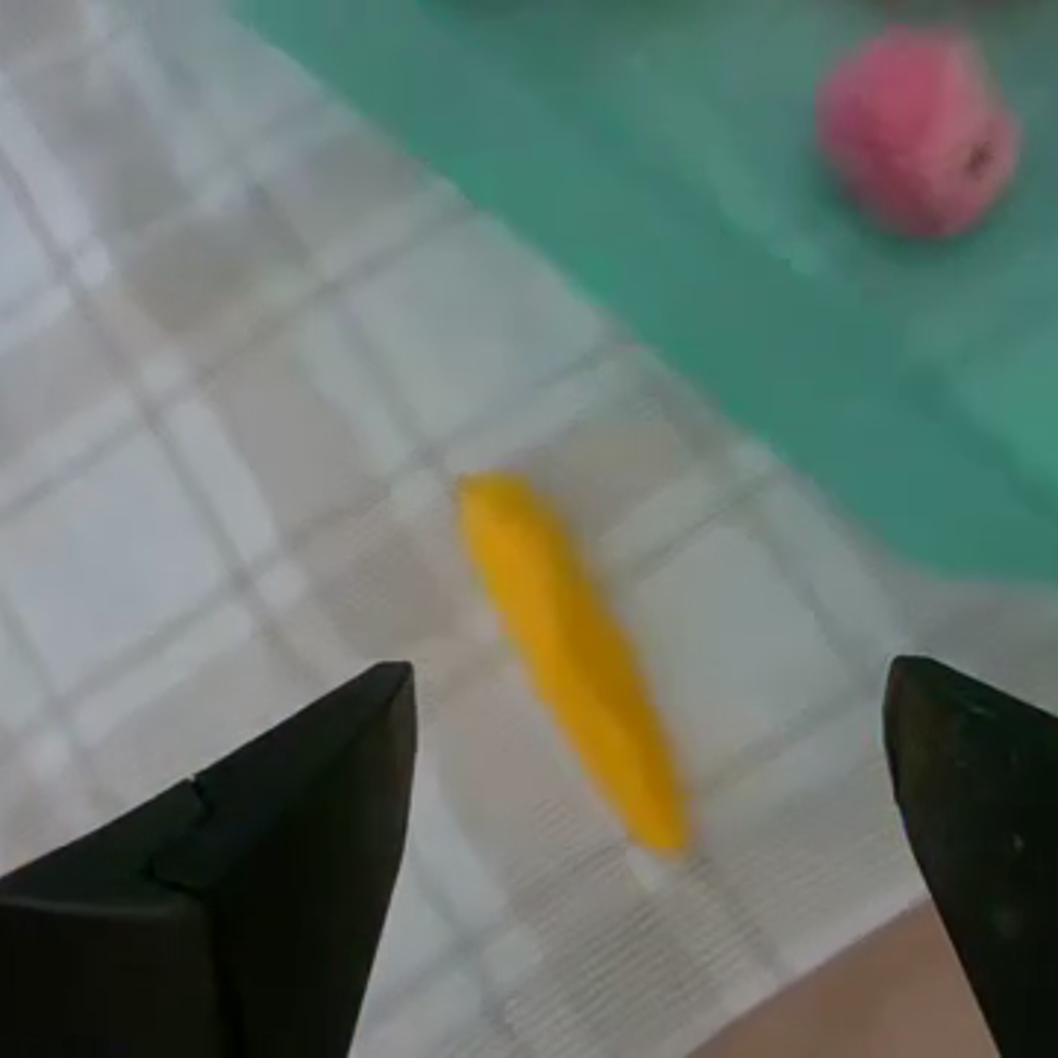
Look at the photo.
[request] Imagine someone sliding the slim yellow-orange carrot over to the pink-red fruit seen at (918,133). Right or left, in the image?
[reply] Right.
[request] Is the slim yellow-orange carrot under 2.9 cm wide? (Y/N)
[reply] Y.
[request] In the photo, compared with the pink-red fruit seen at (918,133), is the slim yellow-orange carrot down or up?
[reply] Down.
